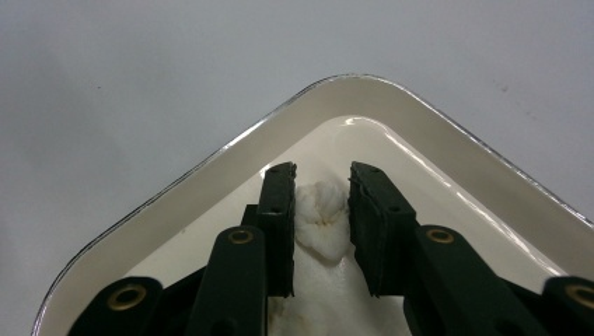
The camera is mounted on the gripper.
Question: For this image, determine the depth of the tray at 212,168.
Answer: 11.1 centimetres

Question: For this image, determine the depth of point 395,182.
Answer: 11.9 centimetres

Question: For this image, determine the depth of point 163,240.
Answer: 11.2 centimetres

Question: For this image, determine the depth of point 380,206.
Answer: 7.2 centimetres

